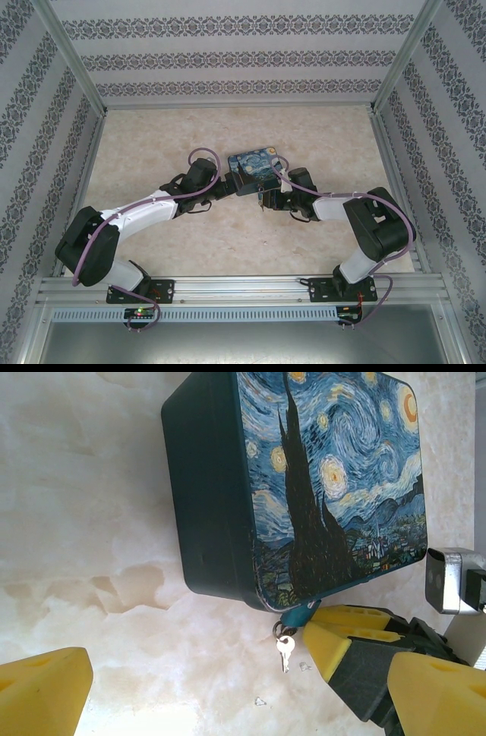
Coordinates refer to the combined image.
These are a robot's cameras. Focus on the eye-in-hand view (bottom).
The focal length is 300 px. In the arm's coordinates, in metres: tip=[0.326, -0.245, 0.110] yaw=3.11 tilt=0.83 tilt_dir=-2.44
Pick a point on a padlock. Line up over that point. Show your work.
Padlock: at (302, 615)
Spot straight below the gripper: (134, 625)
Offset right in the image ≈ 0.119 m
Offset up in the image ≈ -0.002 m
Image right, in the arm's axes = (cos(yaw), sin(yaw)) = (cos(3.11), sin(3.11)) = (-1.000, 0.032)
Image up, in the arm's axes = (-sin(yaw), cos(yaw)) = (-0.032, -1.000)
Move = offset right · image right + offset up · image up = 0.119 · (-1.000, 0.032) + (-0.002) · (-0.032, -1.000) = (-0.119, 0.006) m
Goal = tip + move = (0.326, -0.245) + (-0.119, 0.006) = (0.207, -0.239) m
Distance to move = √((-0.119)² + 0.006²) = 0.119 m
Lined up to begin with (within 0.02 m)? 0.119 ≥ 0.02, so no
